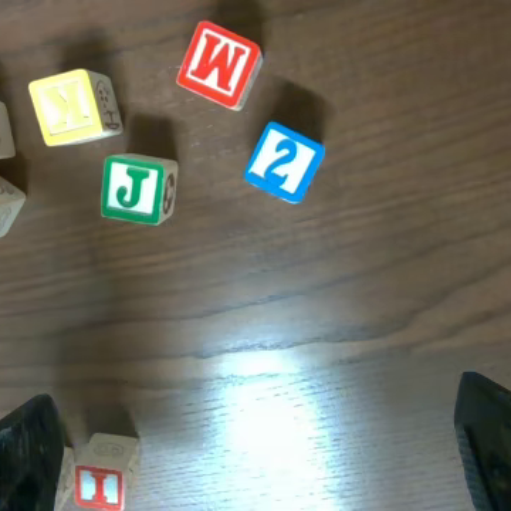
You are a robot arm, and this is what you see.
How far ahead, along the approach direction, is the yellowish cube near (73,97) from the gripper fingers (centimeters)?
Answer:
15.4
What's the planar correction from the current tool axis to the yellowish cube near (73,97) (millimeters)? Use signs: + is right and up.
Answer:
(-81, 48)
